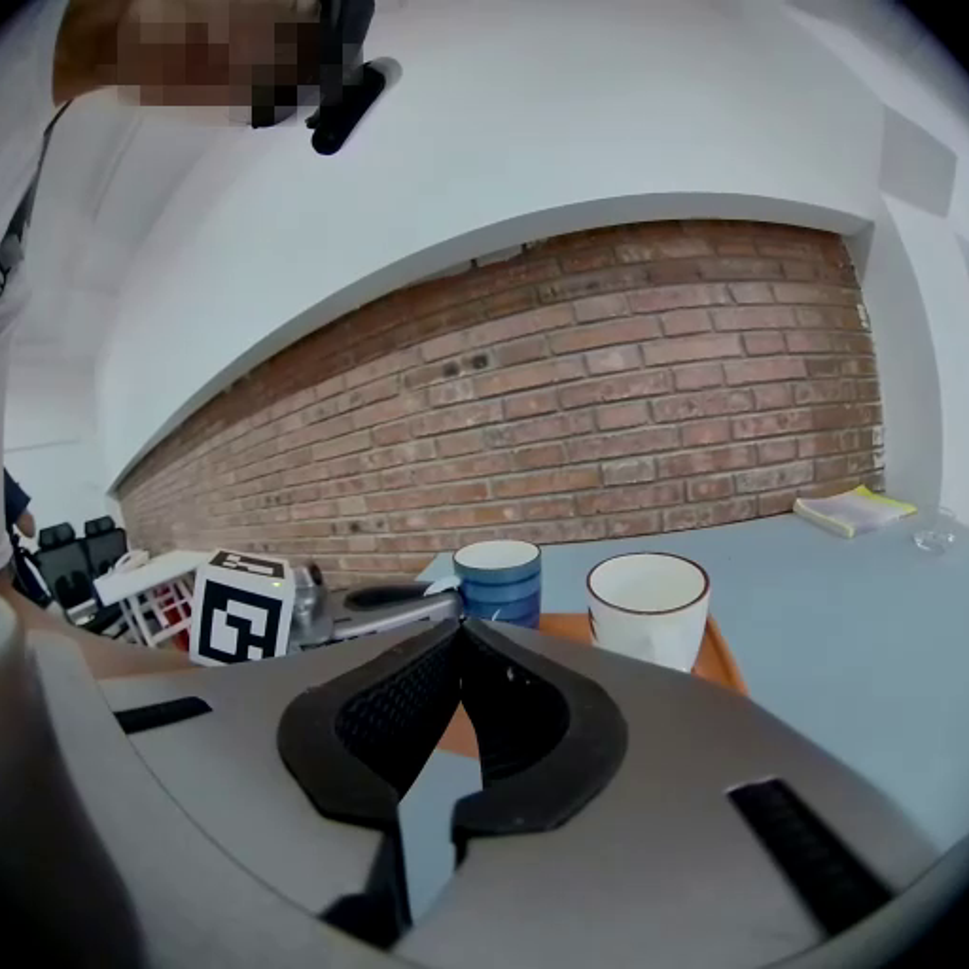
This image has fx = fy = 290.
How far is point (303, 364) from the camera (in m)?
0.771
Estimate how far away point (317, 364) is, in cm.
75.4
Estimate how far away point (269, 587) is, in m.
0.140
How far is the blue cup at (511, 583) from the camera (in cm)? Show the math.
True size ≈ 6.5 cm
Edge pixels: (460, 583), (540, 583)
Size in the image = 540 − 460 = 80 px
Depth = focal length × true size / size in the image = 290 × 6.5 / 80 = 23.6 cm
